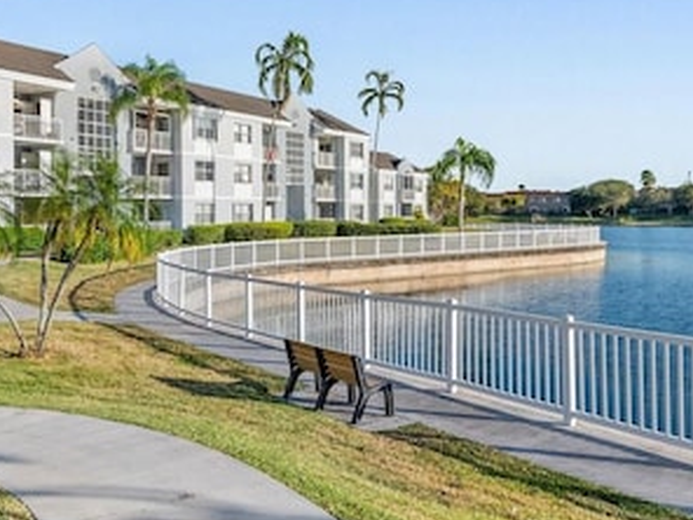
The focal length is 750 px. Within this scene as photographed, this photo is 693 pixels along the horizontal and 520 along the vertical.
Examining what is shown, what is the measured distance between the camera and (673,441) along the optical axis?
25.8ft

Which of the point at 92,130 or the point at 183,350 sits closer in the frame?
the point at 183,350

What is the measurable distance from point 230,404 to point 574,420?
3917 mm

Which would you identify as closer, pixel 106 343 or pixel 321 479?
pixel 321 479

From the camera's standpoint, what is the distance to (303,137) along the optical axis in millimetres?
57342

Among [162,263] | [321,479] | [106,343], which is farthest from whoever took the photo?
[162,263]

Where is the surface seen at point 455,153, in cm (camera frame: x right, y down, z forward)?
(1041, -1061, 7581)

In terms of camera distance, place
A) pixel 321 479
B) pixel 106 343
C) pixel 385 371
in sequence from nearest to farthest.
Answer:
1. pixel 321 479
2. pixel 385 371
3. pixel 106 343

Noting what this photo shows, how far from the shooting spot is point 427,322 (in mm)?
10388

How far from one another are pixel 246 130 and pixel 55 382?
41387 millimetres

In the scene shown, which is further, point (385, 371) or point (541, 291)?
point (541, 291)

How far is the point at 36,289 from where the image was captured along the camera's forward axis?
19.7m

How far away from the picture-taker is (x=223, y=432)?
7335 millimetres

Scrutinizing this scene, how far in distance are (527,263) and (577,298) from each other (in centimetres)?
1255

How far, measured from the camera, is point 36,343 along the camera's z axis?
38.7 feet

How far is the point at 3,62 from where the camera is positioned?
32.5m

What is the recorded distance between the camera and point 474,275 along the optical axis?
4410 centimetres

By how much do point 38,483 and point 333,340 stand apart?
8.51m

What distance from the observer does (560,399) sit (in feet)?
29.0

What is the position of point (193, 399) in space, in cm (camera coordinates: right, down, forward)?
(-196, 175, 935)

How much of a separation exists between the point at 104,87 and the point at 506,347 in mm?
34253

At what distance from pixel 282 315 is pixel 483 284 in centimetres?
2536

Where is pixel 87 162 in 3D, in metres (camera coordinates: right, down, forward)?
(-4.18, -1.56, 11.57)
